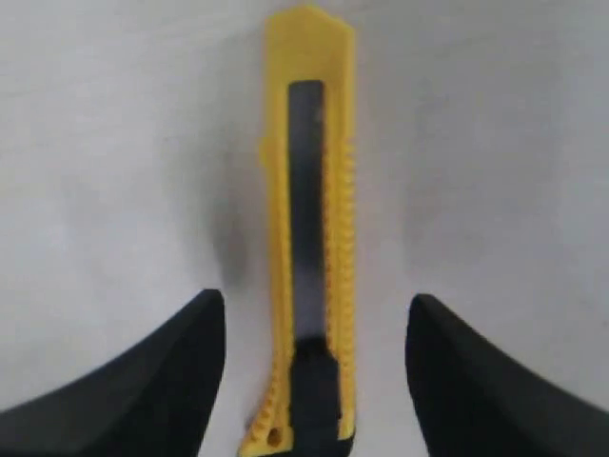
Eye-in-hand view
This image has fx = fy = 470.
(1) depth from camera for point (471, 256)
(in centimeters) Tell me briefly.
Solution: I'd estimate 14.6 cm.
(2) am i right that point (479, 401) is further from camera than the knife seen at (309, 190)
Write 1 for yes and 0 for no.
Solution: 0
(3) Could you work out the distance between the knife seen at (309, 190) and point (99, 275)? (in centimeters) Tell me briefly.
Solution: Around 6.4 cm.
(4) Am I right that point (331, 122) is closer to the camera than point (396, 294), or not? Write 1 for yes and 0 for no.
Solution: 1
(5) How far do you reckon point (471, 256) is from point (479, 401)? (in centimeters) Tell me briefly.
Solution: Around 7.6 cm, point to point.
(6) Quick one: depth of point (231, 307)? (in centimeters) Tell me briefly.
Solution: About 14.2 cm.
